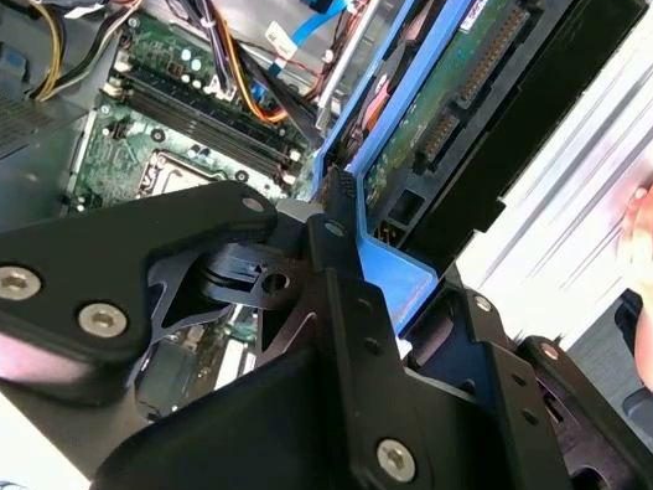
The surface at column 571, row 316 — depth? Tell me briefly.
Estimated at 508 millimetres.
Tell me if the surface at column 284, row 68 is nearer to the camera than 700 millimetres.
Yep.
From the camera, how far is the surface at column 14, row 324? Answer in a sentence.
It's about 63 millimetres away.
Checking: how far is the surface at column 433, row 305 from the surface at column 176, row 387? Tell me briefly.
Just about 337 millimetres.
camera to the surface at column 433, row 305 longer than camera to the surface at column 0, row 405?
Yep.
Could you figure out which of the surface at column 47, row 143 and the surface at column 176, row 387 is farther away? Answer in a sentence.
The surface at column 176, row 387 is the farther one.
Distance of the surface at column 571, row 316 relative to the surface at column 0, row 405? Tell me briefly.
About 539 millimetres apart.
